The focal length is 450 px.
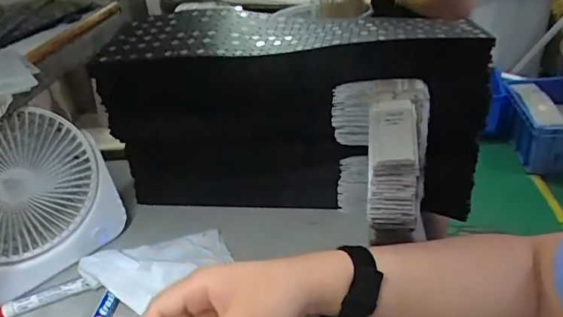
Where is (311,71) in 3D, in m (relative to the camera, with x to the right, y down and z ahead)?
(0.031, -0.090, 0.471)

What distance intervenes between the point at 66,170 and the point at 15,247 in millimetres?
97

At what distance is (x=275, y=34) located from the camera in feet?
1.702

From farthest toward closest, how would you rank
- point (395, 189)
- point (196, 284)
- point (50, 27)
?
point (50, 27) → point (395, 189) → point (196, 284)

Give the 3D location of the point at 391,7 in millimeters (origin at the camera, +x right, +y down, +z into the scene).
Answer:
(287, -392, 1186)

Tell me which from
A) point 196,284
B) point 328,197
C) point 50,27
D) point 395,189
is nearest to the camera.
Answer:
point 196,284

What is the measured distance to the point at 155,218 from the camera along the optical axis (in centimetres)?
64.2

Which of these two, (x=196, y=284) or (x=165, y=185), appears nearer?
(x=196, y=284)

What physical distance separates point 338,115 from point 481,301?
22.9 cm

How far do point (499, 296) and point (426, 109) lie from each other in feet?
0.606

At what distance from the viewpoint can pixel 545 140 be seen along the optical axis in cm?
232.2

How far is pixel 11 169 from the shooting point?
47.1 centimetres

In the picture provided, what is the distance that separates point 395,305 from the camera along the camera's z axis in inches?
14.53

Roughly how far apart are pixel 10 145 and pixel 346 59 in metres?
0.346

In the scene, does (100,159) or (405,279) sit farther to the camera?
(100,159)

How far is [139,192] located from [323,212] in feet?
0.838

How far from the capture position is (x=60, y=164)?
0.514 m

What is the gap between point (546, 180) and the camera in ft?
7.994

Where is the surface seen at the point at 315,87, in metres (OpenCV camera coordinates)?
(0.037, -0.075, 0.483)

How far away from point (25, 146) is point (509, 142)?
2726 mm

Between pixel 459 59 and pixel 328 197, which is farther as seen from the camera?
pixel 328 197

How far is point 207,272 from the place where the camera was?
34.5 cm

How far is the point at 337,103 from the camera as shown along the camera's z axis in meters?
0.484
